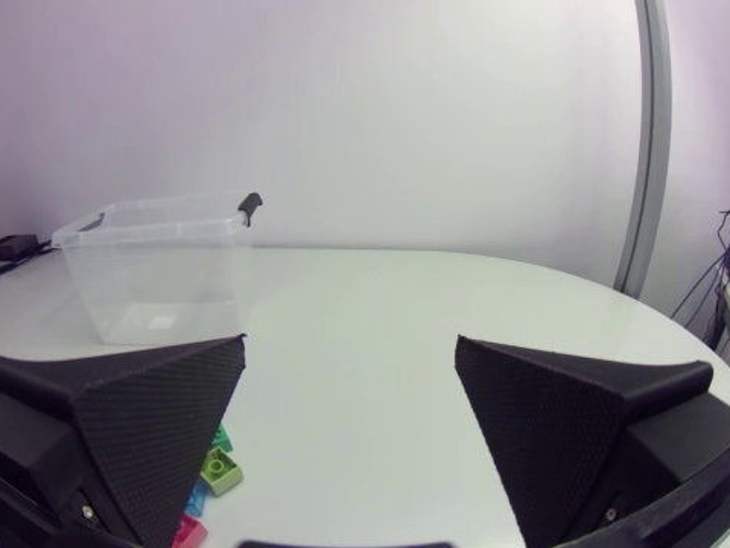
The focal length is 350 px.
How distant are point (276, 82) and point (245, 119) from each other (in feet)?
0.346

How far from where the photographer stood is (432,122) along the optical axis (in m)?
0.680

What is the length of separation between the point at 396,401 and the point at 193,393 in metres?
0.314

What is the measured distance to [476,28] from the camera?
0.582 m

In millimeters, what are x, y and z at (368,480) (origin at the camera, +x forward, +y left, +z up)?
(260, -4, -178)

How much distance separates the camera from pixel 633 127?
64.9cm

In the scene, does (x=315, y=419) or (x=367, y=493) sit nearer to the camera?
(x=367, y=493)

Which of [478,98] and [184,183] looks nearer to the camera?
[478,98]

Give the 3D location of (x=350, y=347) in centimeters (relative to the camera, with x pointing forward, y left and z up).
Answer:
(44.4, 1.8, -9.6)

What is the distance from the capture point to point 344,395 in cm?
36.2

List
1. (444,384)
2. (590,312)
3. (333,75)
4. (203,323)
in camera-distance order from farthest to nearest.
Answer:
(333,75), (590,312), (203,323), (444,384)

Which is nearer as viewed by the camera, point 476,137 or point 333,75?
point 333,75

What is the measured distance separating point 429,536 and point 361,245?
654 millimetres

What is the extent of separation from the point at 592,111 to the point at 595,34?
0.213 metres

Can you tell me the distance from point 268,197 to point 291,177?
0.234ft

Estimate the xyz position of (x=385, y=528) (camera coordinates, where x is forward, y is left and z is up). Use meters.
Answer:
(0.215, -0.017, -0.198)

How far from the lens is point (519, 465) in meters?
0.067

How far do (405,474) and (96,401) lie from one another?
28.5cm

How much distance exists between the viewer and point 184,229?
1.099 feet

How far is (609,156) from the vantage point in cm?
68.9

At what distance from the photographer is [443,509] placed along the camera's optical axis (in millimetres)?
229

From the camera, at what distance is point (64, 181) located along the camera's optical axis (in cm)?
71.6

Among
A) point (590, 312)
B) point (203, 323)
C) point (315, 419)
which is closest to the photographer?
point (315, 419)
